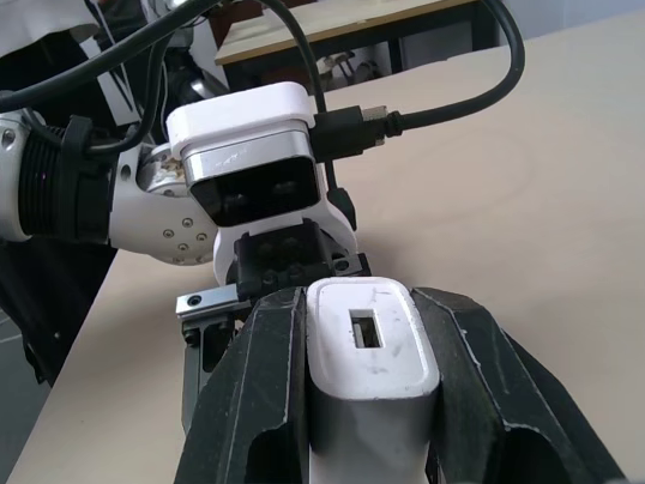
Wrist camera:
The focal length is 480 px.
| pixel (468, 235) to the white charger at (371, 382) straight line (cm) | 23 |
| d_depth(pixel (468, 235), pixel (200, 330)) (cm) | 11 |
| the white charger at (371, 382) depth (from camera) (cm) | 8 |
| pixel (299, 138) distance to camera (cm) | 16 |
| camera depth of pixel (137, 129) (cm) | 21 |
| pixel (71, 354) vs pixel (175, 137) closest | pixel (175, 137) |
| camera depth of pixel (456, 228) (cm) | 30 |
| pixel (175, 137) ↔ pixel (299, 138) distance (cm) | 4 |
